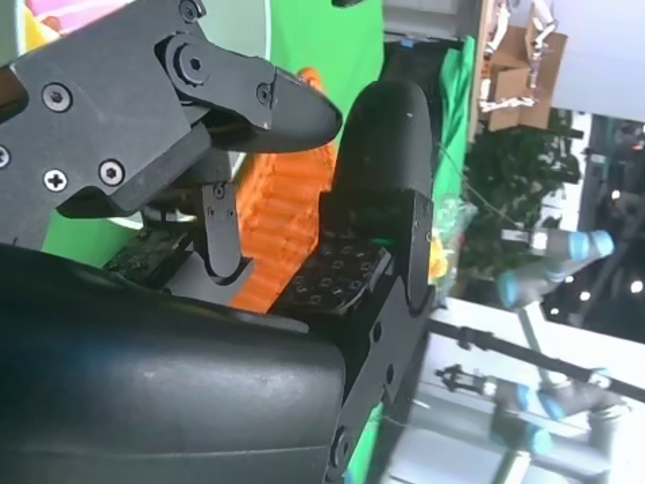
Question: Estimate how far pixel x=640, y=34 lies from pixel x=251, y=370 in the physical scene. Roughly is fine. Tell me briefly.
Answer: About 2.6 m, straight-line.

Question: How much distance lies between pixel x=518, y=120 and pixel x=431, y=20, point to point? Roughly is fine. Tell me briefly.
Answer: Close to 0.6 m.

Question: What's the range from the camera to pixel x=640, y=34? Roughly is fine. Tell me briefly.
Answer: Close to 2.1 m.

